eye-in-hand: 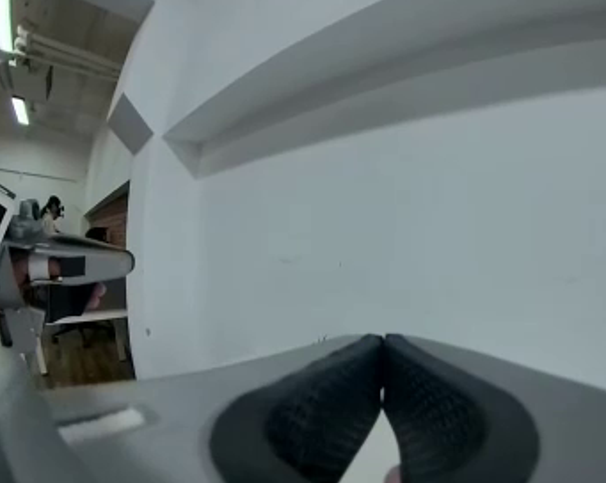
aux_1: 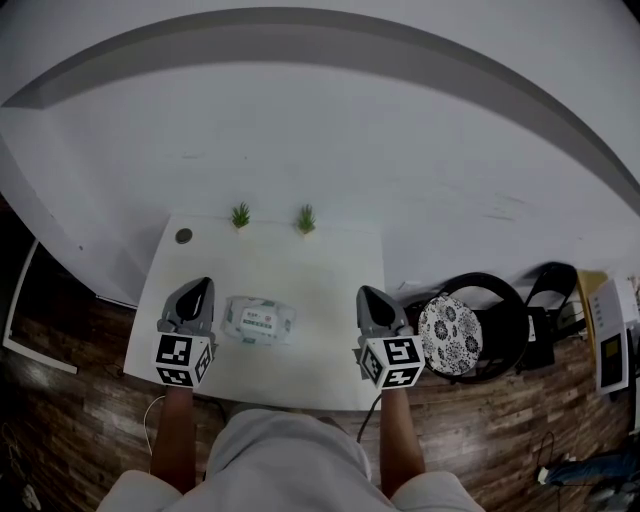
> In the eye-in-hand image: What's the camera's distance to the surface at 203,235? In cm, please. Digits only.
106.4
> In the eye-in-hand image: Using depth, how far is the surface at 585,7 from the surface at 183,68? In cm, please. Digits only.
126.8
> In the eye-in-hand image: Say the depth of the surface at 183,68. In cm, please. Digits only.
95.5
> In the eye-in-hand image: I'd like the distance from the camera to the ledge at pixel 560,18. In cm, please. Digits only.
22.9
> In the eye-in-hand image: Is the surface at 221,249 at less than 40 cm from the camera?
Nope.
